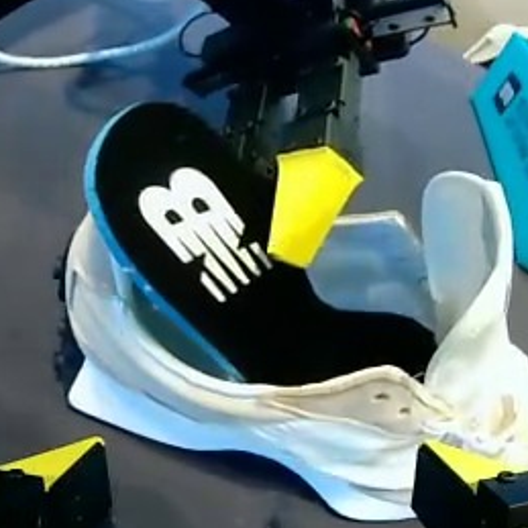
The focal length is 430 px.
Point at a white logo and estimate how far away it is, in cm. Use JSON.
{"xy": [190, 217], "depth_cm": 12.4}
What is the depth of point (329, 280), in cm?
19.9
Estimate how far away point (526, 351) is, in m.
0.31
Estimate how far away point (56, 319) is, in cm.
22.3
